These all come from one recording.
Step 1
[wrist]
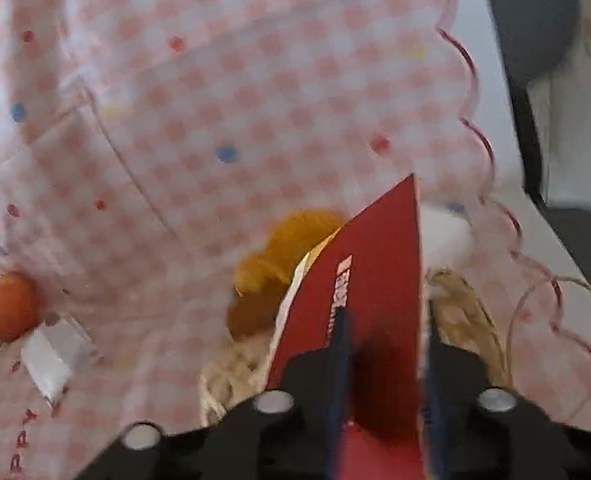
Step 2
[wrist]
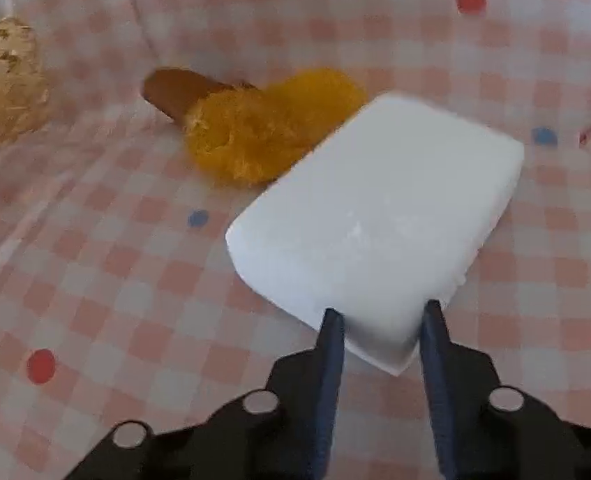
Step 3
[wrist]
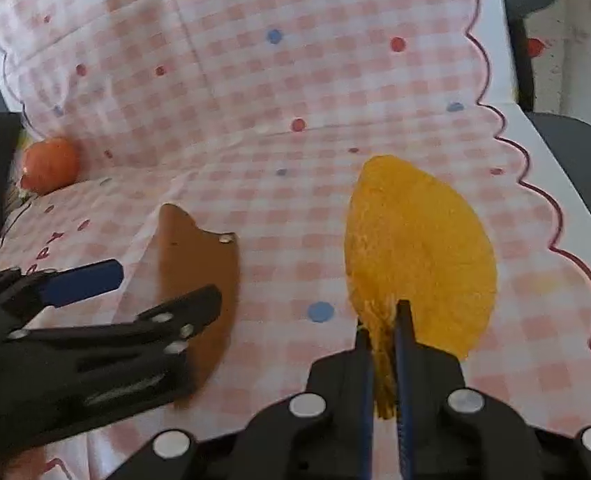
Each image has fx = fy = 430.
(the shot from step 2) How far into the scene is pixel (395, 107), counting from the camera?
169mm
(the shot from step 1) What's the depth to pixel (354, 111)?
304mm
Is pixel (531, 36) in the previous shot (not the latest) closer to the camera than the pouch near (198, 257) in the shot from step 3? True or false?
true
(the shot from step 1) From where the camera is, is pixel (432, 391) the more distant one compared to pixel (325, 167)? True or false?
false
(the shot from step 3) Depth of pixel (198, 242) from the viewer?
280mm
